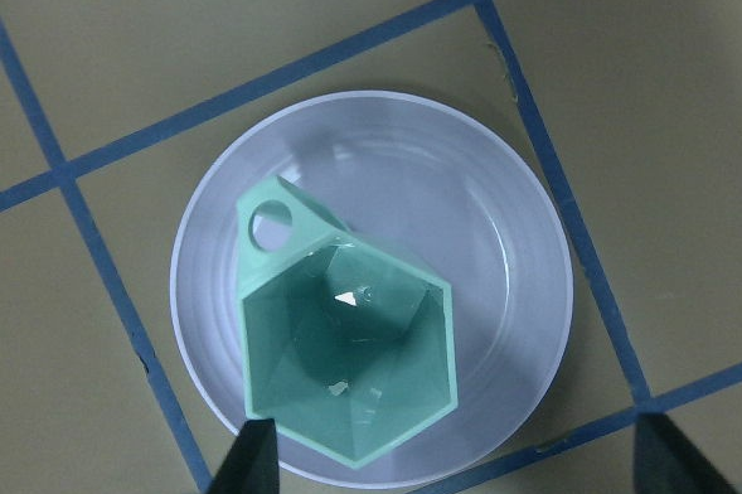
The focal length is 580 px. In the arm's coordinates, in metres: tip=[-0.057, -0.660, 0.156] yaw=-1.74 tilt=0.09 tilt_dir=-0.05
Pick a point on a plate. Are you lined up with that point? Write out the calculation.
Plate: at (412, 173)
Where the gripper would land: (443, 372)
Gap right in the picture ≈ -0.011 m
Gap up in the picture ≈ 0.077 m
Picture right, in the arm's axes = (cos(yaw), sin(yaw)) = (cos(-1.74), sin(-1.74)) = (-0.168, -0.986)
Picture up, in the arm's axes = (-sin(yaw), cos(yaw)) = (0.986, -0.168)
Move = gap right * picture right + gap up * picture up = -0.011 * (-0.168, -0.986) + 0.077 * (0.986, -0.168) = (0.078, -0.002) m
Goal = tip + move = (-0.057, -0.660) + (0.078, -0.002) = (0.021, -0.662) m
Length of the move = sqrt(0.078^2 + (-0.002)^2) = 0.078 m
Lined up (within 0.02 m)? 0.078 >= 0.02, so no
